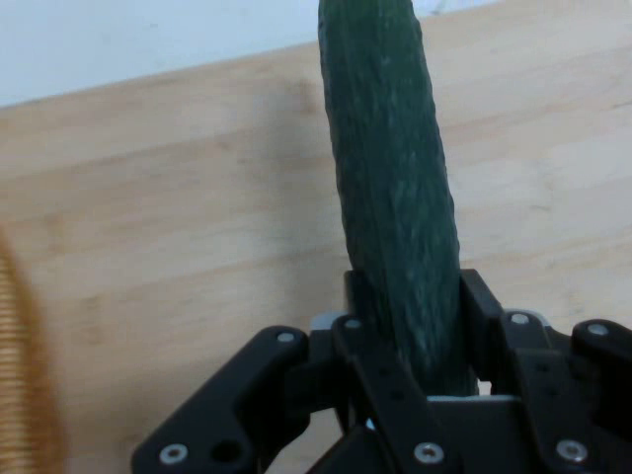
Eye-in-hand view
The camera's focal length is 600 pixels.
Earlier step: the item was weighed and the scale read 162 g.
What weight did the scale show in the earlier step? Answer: The scale showed 162 g.
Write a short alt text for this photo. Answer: A dark green cucumber between the black fingers of a gripper, above a light wooden surface.
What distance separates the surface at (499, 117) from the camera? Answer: 313 mm, roughly.
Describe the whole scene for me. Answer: A black gripper with visible screws has a long, dark green cucumber between its fingers. Below it is a pale wooden surface with a white area beyond its top edge. Part of a blurry orange-brown item with a woven look shows at the left edge.
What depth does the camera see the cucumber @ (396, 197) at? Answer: Maybe 174 mm.
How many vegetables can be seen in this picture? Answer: There is one vegetable in view.
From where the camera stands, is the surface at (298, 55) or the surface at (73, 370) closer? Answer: Looks like the surface at (73, 370).
